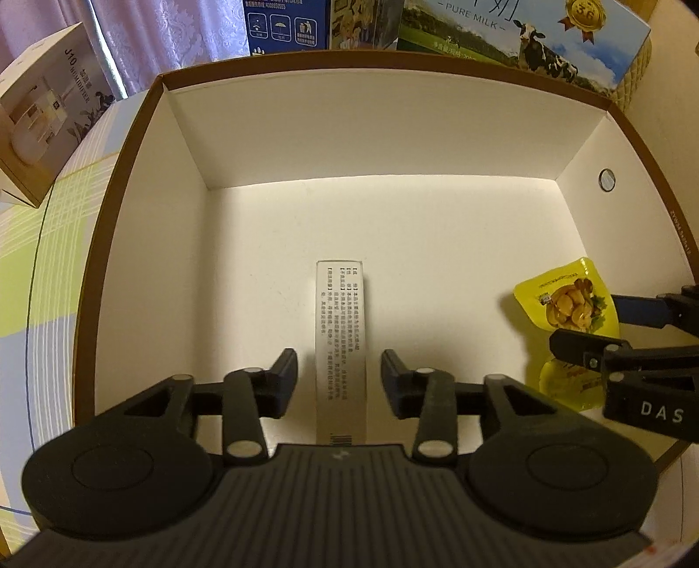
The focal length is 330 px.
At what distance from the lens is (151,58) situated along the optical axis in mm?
846

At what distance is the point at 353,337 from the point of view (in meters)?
0.17

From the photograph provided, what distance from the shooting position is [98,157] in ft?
0.87

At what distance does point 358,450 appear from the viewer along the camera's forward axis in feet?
0.20

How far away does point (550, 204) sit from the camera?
26.3cm

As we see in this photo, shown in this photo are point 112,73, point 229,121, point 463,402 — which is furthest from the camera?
point 112,73

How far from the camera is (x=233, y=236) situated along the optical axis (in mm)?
234

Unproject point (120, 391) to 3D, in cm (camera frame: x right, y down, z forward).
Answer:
(-8.8, 4.5, 10.2)

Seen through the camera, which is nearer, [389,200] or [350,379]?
[350,379]

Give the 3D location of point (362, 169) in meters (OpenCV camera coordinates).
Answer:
(0.017, -0.087, 0.252)

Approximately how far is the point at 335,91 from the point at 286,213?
0.327ft

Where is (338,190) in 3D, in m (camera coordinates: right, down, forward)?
(-0.002, -0.069, 0.253)

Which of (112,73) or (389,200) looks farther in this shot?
(112,73)

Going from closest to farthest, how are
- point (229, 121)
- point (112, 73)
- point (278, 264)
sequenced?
point (229, 121) < point (278, 264) < point (112, 73)

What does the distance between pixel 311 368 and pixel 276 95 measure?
0.17m

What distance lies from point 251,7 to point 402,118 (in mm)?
185

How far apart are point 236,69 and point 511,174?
250 millimetres

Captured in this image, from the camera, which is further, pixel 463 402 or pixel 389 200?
pixel 389 200

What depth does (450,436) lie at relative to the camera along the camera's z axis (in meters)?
0.07

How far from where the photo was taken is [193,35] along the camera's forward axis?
2.783 feet

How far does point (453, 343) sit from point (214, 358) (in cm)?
16.0

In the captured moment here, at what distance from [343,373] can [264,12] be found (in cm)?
29.9

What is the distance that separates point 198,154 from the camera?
0.685ft
